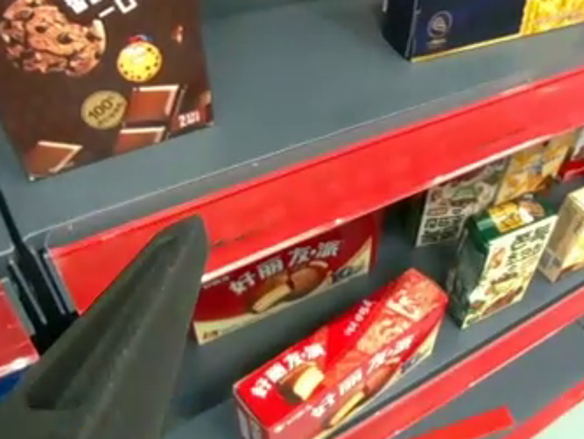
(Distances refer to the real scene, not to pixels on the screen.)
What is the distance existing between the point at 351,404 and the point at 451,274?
187mm

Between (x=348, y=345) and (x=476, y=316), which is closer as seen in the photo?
(x=348, y=345)

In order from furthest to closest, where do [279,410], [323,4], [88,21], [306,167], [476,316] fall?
[476,316] > [279,410] > [323,4] > [306,167] > [88,21]

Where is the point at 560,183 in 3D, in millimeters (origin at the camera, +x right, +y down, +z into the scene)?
(371, -51, 752)

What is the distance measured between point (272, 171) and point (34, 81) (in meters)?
0.099

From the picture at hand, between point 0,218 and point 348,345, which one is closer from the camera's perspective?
point 0,218

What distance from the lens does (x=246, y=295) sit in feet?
2.006

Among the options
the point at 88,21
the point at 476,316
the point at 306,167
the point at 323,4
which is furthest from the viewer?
the point at 476,316

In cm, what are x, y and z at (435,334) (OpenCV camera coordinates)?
(15.1, 12.1, 58.3)

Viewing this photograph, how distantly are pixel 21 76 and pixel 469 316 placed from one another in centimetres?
51.0

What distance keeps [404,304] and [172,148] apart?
1.075 ft

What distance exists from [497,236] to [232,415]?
316 millimetres

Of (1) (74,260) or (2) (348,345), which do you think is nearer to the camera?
(1) (74,260)

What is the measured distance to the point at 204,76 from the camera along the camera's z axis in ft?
0.885

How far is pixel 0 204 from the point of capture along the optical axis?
0.870 ft

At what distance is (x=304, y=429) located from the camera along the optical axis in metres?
0.505

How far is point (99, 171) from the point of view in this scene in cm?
26.9

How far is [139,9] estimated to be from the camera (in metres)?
0.238

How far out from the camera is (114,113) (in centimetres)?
26.2

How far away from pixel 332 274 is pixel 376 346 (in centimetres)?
15.8

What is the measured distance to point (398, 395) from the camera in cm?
57.7

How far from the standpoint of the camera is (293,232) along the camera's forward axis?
0.286 meters

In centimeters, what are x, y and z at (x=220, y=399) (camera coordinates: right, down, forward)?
(-7.0, 18.1, 58.8)
